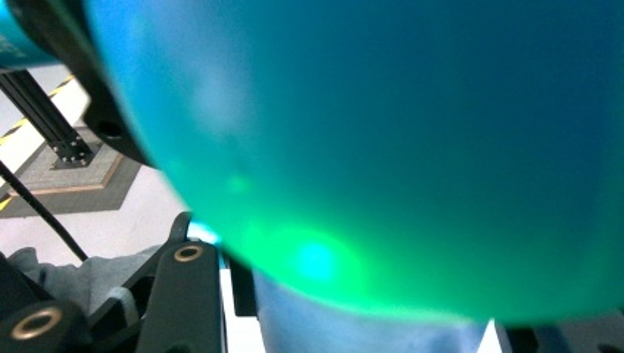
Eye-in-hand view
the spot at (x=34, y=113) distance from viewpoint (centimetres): 115.0
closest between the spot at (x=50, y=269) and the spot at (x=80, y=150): spot at (x=50, y=269)
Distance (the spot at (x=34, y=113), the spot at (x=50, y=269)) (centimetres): 111.8
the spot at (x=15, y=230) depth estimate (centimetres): 110.7
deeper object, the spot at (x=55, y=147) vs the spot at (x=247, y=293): spot at (x=55, y=147)
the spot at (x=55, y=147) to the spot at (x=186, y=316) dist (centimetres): 154.4
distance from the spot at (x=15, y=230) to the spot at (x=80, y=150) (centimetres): 35.5
